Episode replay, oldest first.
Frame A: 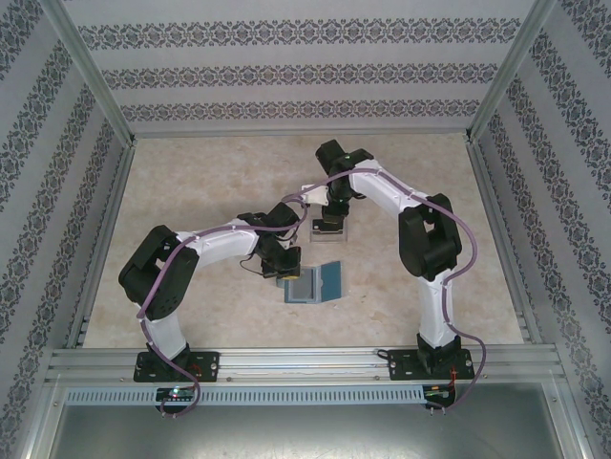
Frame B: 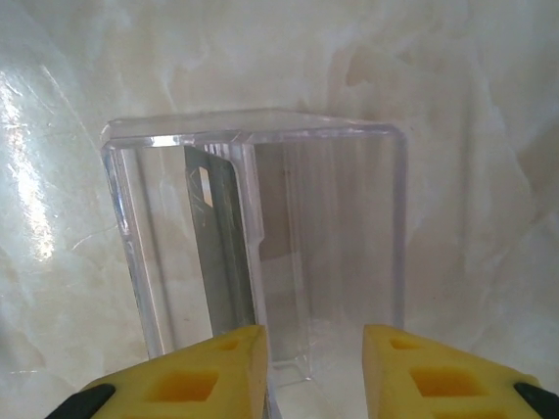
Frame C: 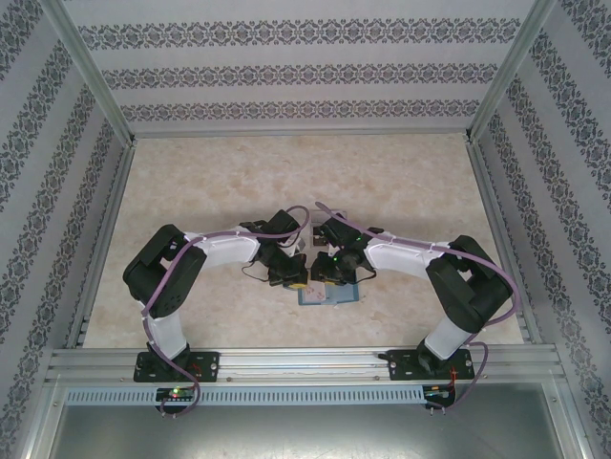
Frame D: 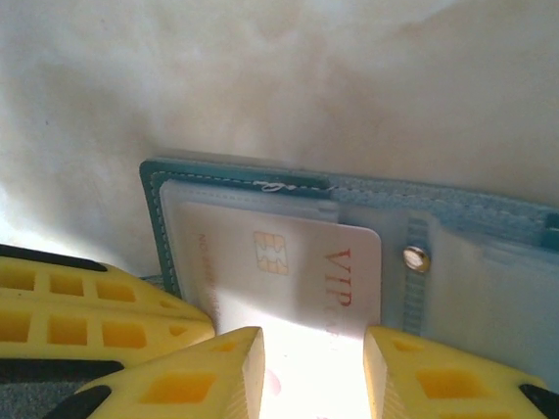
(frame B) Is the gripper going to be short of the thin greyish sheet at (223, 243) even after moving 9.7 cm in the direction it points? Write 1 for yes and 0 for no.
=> 0
